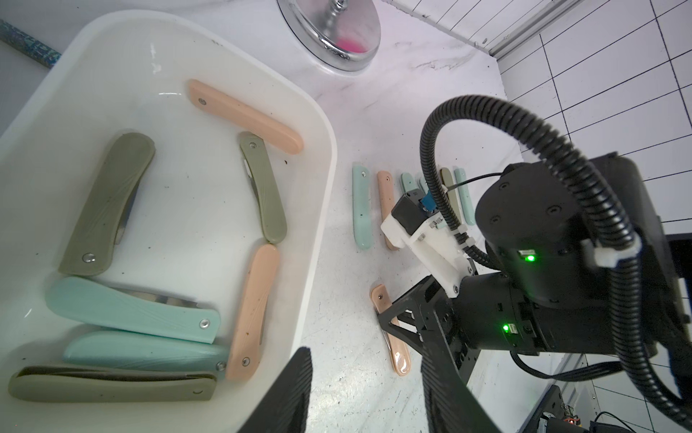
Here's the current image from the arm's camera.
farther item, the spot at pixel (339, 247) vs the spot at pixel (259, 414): The spot at pixel (339, 247).
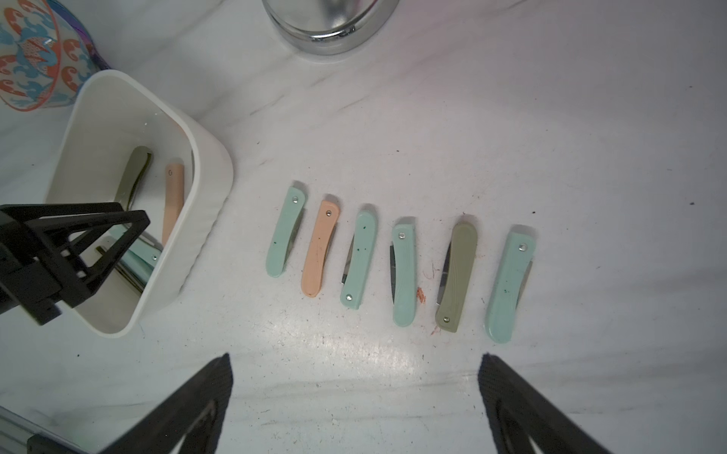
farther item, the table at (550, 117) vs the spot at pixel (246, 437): The spot at pixel (246, 437).
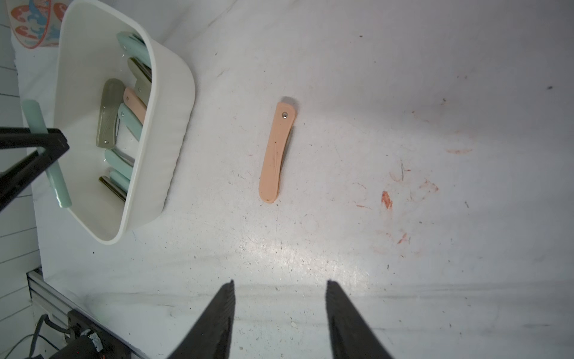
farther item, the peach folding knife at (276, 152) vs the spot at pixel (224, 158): The spot at pixel (224, 158).
